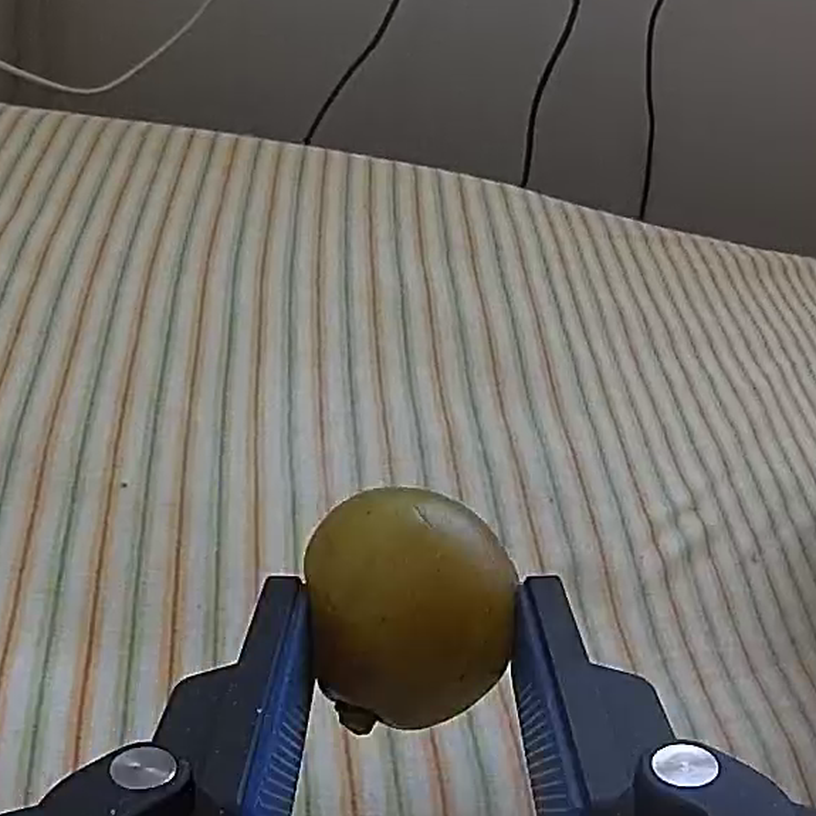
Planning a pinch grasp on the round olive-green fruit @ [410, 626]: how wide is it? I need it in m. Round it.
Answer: 0.03
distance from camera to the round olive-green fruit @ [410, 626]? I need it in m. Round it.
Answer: 0.11
